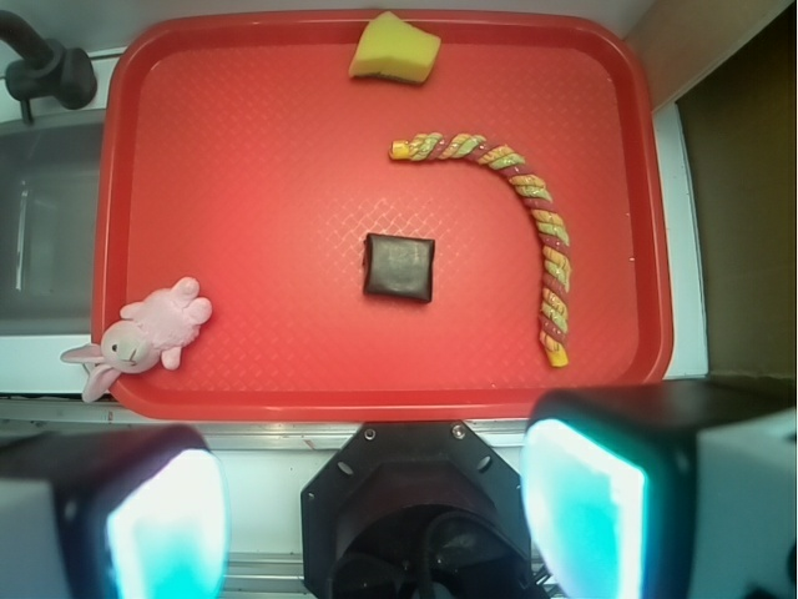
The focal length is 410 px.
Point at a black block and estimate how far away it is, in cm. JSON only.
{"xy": [399, 268], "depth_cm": 27.0}
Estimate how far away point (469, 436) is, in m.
0.264
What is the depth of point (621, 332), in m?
0.294
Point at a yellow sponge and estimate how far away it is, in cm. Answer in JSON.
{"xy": [397, 49], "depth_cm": 28.9}
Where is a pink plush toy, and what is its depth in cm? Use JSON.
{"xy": [144, 335], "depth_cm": 25.8}
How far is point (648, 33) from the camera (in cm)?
29.0
